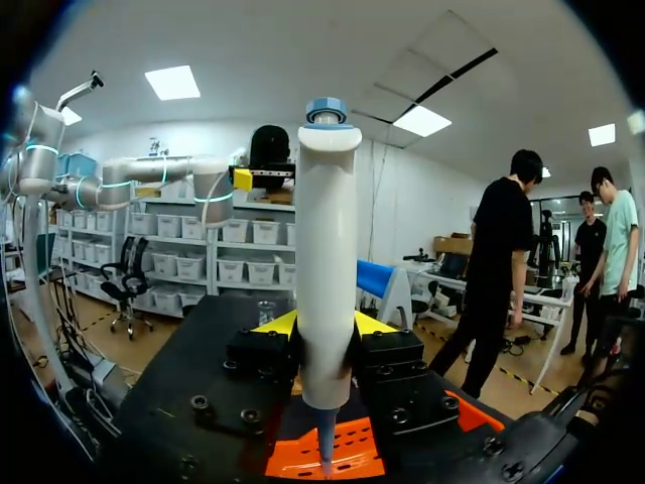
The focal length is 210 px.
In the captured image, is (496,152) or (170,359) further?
(496,152)

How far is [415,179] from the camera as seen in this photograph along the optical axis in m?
3.295

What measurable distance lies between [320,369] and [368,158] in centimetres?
323.6

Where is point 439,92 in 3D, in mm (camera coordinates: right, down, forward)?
(1183, -1496, 1615)

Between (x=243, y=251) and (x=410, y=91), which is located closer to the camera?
(x=410, y=91)

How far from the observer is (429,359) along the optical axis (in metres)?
1.581

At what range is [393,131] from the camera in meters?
2.691

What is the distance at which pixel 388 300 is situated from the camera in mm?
395

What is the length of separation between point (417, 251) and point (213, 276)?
2996 millimetres

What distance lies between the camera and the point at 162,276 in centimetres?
176.4

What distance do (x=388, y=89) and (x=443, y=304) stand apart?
290.1cm

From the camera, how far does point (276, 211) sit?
2534 millimetres

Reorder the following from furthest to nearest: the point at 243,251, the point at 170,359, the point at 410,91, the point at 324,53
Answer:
the point at 243,251 > the point at 410,91 > the point at 324,53 > the point at 170,359

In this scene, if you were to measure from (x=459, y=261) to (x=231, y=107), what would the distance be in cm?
329.2

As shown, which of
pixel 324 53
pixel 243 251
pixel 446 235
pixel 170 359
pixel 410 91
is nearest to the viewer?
pixel 170 359

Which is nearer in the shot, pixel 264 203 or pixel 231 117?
pixel 264 203

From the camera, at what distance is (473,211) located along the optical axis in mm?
3762

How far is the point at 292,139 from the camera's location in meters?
2.690

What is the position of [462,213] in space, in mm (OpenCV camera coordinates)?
(2725, -447, 3650)

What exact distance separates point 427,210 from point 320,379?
3750mm

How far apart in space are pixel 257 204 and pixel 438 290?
2884 millimetres

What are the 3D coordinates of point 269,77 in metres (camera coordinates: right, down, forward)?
(-0.581, -1.609, 1.668)

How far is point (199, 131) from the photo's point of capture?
90.77 inches
